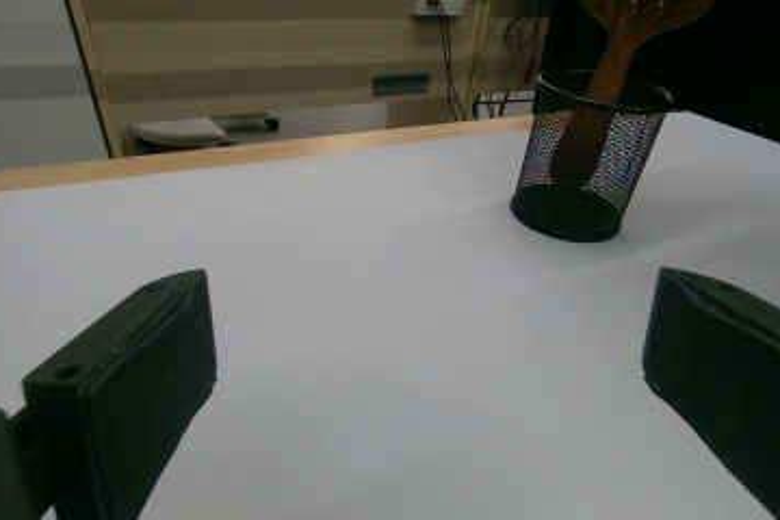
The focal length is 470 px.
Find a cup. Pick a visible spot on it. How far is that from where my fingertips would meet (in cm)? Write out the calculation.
Where the fingertips would meet: pixel (420, 287), depth ≈ 11.2 cm
Cup: pixel (592, 135), depth ≈ 29.3 cm
Forward = object depth − fingertip depth = 29.3 − 11.2 = 18.1 cm
Right of the fingertips ≈ 12.5 cm
Down from the fingertips ≈ -8.4 cm
Straight-line distance = √(forward² + right² + down²) = √(18.1² + 12.5² + (-8.4)²) = 23.5 cm
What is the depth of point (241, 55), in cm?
130.7
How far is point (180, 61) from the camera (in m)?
1.25
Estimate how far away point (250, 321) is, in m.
0.24
